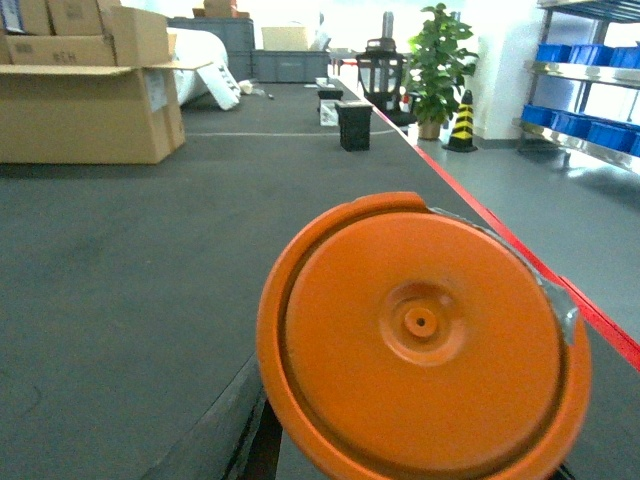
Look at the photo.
<question>distance camera the round orange plastic cap at column 422, row 341</question>
<answer>about 6.6 cm</answer>
<question>What's the z-distance of point column 485, row 306 from the camera?</question>
<answer>about 6.6 cm</answer>
<question>Measure point column 197, row 377 to the round orange plastic cap at column 422, row 341, straight line.</question>
<answer>about 42.0 cm</answer>
<question>Depth to point column 306, row 273, please.</question>
<answer>about 6.7 cm</answer>
